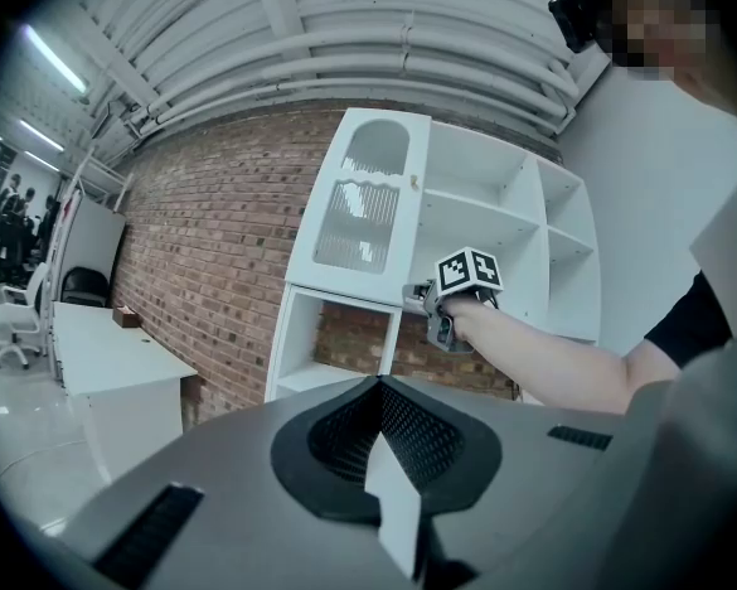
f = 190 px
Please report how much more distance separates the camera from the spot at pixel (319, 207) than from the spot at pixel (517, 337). Roughly 25.1 centimeters farther from the camera.
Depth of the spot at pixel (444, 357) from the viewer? Maybe 70.5 centimeters.
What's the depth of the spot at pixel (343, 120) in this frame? Estimated at 50.1 centimeters.
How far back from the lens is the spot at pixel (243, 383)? 75.1 centimeters, roughly.
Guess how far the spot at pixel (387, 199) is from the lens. 46.2 centimeters from the camera.
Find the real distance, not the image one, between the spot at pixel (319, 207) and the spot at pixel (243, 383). approx 83.3 centimeters
